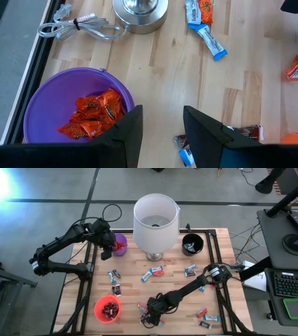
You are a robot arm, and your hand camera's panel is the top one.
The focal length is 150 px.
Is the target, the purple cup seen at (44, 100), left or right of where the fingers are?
Left.

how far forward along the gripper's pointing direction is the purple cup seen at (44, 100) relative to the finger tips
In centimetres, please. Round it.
Approximately 11 cm.

